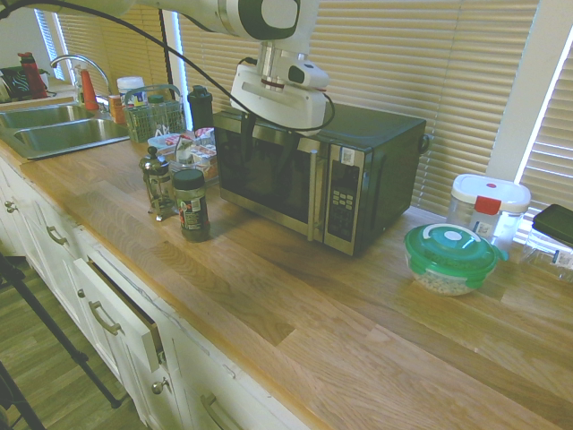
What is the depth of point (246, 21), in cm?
48.8
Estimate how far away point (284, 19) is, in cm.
51.0
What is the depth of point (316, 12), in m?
0.566
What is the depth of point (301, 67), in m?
0.568
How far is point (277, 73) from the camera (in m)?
0.580
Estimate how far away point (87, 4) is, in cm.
35.7
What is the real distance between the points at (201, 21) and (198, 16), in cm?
0.9
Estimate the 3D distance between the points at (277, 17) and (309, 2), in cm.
7.9
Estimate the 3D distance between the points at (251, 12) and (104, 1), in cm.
18.8
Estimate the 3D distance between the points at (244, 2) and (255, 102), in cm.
19.6
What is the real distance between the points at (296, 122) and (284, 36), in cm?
13.3
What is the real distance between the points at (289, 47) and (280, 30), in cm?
5.2
